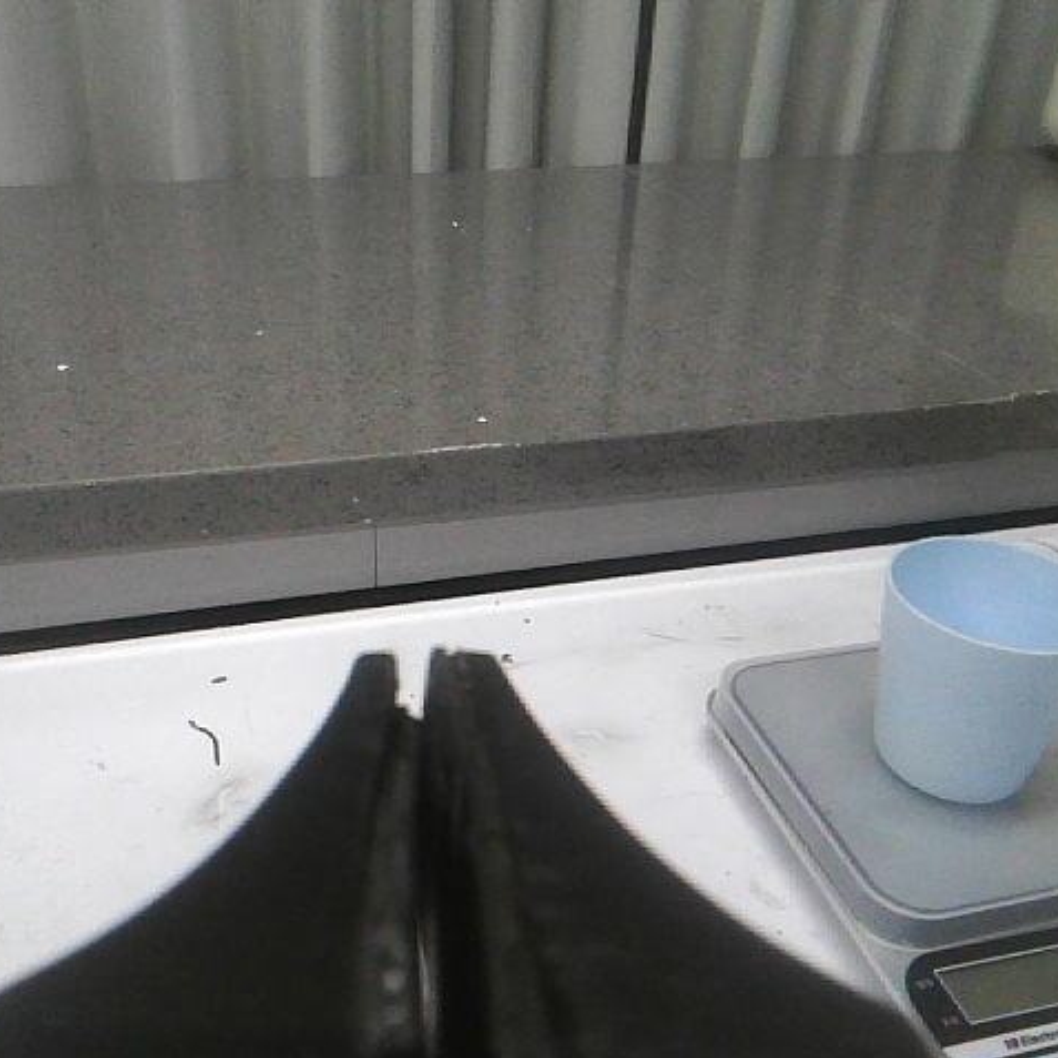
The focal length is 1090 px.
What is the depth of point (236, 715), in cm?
52.3
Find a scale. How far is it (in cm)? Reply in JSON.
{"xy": [994, 914], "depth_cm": 38.3}
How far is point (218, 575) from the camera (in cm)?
57.4
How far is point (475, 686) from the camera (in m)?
0.111
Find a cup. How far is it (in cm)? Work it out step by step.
Pixel: (950, 708)
Edge pixels: (907, 782), (1024, 548)
Size in the image = √((1024 - 907)² + (782 - 548)²) = 262 px
True size ≈ 10.2 cm
Depth = focal length · true size / size in the image = 1090 · 10.2 / 262 = 42.4 cm
